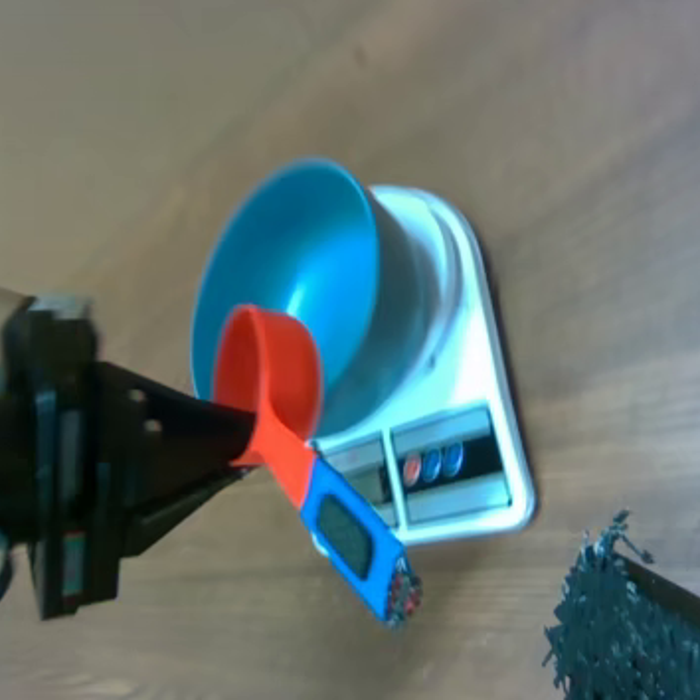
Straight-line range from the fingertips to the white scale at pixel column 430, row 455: 11.0 in.
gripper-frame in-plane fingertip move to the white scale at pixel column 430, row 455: 3.7 in to the right / 5.3 in down.
